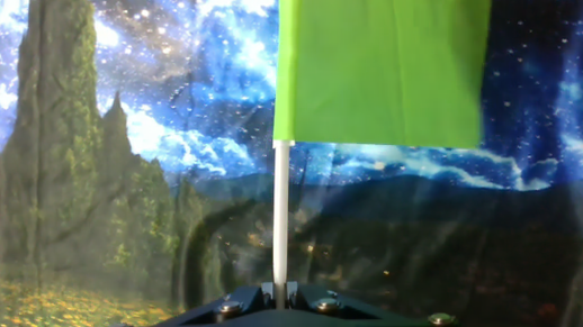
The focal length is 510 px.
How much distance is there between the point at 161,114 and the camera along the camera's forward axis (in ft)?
2.258

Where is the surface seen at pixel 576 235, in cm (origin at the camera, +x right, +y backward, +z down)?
(34.8, -62.7, 8.8)

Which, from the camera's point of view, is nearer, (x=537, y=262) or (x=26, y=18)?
(x=537, y=262)

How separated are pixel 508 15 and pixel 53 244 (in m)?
0.692

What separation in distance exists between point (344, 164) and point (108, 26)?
1.193 ft

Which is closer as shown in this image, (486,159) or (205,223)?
(486,159)

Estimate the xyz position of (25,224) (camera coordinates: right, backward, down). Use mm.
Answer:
(-395, -758, 90)

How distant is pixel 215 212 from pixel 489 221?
0.359 m

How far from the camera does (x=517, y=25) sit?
0.593 metres

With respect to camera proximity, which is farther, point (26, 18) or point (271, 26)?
point (26, 18)

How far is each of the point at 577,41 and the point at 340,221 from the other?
35.4 centimetres

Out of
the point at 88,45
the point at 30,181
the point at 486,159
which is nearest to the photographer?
the point at 486,159

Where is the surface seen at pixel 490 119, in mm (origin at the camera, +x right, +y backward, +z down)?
(241, -619, -53)

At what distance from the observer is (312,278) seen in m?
0.702

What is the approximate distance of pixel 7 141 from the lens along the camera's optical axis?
2.406ft

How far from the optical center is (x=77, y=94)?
70.2 centimetres

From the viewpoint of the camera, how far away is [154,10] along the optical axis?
0.660 m

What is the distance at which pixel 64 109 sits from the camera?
0.710 meters

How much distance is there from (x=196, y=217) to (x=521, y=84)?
0.452 meters

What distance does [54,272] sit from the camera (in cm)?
76.7

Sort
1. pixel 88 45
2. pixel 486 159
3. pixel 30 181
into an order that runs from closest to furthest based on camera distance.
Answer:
pixel 486 159, pixel 88 45, pixel 30 181

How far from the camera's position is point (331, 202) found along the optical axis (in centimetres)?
67.3

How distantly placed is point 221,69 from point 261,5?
0.318 feet
